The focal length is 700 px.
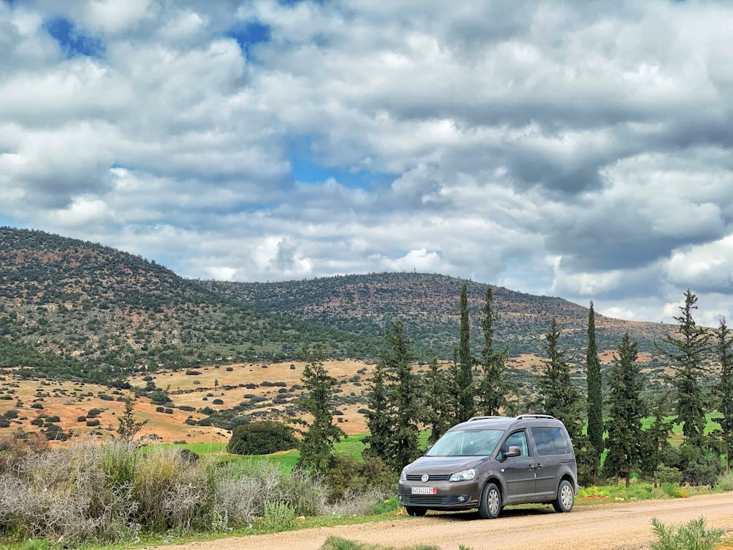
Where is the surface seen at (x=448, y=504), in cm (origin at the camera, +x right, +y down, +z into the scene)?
(171, 475, 1450)

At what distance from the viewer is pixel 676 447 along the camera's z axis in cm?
5431

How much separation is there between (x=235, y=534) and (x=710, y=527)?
9.03m

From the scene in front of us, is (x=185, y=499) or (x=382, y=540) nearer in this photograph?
(x=382, y=540)

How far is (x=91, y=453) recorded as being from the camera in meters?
14.1

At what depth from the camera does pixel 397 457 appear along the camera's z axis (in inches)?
1489

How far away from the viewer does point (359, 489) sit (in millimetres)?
30766

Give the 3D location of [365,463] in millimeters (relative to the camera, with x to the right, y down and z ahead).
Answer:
(-54, 9218, 34312)

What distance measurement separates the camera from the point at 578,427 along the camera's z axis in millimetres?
47562

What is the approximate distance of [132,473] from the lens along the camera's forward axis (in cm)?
1421

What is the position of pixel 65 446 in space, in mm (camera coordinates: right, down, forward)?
(-7128, 4072, 16578)

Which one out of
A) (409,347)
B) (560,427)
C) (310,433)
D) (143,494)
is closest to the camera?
(143,494)

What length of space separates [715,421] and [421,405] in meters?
24.1

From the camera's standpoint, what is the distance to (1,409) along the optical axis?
57375 mm

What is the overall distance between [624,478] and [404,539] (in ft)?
147

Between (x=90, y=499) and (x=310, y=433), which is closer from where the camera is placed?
(x=90, y=499)

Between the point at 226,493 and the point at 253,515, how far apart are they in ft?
2.90

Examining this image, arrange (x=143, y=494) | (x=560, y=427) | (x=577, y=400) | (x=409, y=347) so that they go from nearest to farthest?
(x=143, y=494) → (x=560, y=427) → (x=409, y=347) → (x=577, y=400)

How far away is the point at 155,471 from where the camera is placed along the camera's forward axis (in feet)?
46.8

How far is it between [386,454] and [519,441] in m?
23.0

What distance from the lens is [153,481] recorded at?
14203 mm

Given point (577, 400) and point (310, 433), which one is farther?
point (577, 400)

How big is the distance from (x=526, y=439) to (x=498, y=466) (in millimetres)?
1480
